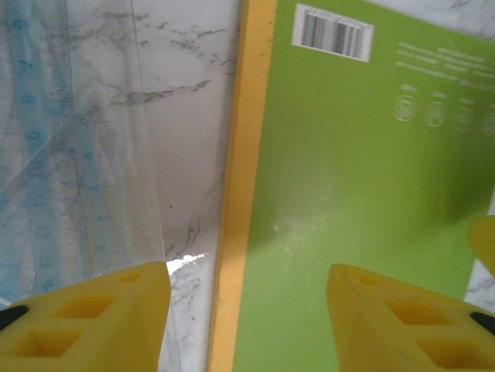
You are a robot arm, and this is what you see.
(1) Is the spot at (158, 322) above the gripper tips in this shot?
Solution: No.
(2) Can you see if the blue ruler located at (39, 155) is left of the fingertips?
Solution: Yes.
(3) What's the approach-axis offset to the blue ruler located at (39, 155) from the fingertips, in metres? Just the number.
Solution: 0.014
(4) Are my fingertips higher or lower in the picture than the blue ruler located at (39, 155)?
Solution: Lower.
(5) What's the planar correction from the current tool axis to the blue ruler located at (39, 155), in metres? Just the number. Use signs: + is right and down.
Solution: [-0.064, -0.036]
